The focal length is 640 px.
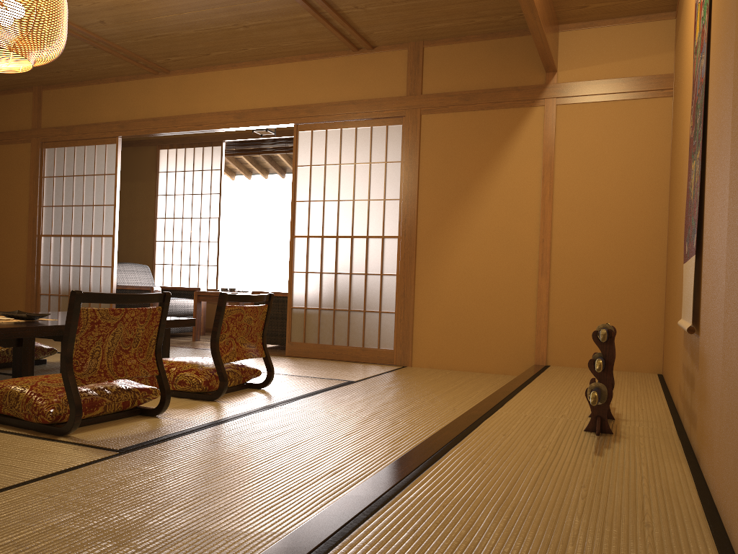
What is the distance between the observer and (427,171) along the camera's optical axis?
4885 millimetres

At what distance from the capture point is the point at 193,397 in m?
3.22

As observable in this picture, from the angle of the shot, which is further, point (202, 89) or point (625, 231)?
point (202, 89)

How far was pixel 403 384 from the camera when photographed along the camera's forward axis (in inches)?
156

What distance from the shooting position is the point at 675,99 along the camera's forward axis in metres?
3.96

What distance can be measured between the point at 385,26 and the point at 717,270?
11.7 ft

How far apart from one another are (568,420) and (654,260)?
7.08ft

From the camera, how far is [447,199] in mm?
4819

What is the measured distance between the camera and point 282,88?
5377 mm

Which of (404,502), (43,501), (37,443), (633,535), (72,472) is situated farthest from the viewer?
(37,443)

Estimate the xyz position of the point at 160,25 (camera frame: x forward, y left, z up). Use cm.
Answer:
(479, 156, 198)

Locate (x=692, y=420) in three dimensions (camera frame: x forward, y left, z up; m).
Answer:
(2.22, -1.12, -0.45)

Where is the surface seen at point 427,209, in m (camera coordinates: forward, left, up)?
(4.88, -0.44, 0.61)

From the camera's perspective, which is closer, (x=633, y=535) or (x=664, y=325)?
(x=633, y=535)

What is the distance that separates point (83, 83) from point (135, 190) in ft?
6.75

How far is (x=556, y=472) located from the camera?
181 cm

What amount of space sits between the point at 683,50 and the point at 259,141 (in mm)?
5061

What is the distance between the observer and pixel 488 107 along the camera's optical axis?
4.70 meters

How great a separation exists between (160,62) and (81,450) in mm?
4330

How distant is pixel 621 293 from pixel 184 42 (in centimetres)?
385

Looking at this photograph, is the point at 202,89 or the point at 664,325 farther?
the point at 202,89

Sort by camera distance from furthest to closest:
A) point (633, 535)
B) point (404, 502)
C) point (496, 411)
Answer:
point (496, 411) > point (404, 502) > point (633, 535)

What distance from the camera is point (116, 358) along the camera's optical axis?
2550 mm
